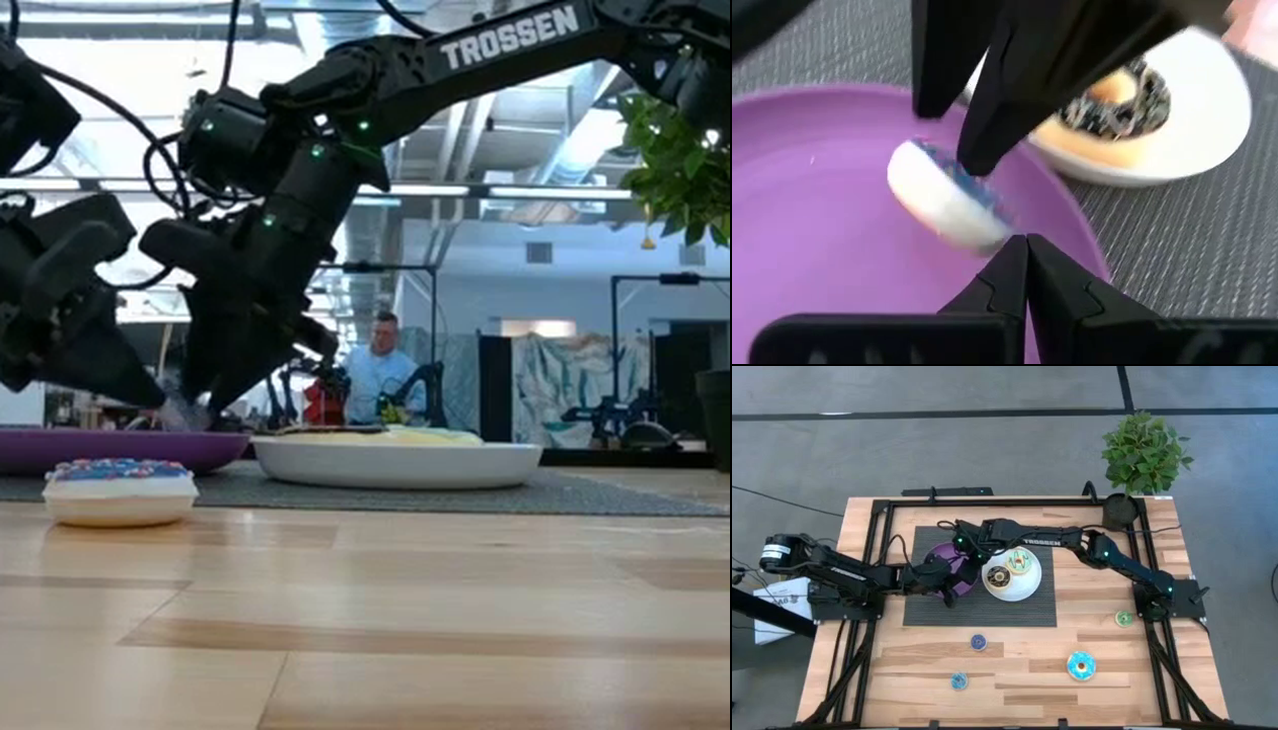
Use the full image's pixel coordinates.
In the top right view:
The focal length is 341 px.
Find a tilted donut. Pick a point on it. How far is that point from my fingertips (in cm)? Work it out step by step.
Where the fingertips would meet: pixel (1028, 251), depth: about 11.0 cm
Tilted donut: pixel (945, 194), depth: about 9.5 cm
Forward = object depth - fingertip depth = 9.5 - 11.0 = -1.5 cm
Right of the fingertips: about -2.5 cm
Down from the fingertips: about -1.8 cm
Straight-line distance = sqrt(forward^2 + right^2 + down^2) = sqrt((-1.5)^2 + (-2.5)^2 + (-1.8)^2) = 3.4 cm
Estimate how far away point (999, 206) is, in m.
0.102
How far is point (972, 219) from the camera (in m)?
0.095
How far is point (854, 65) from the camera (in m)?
0.197
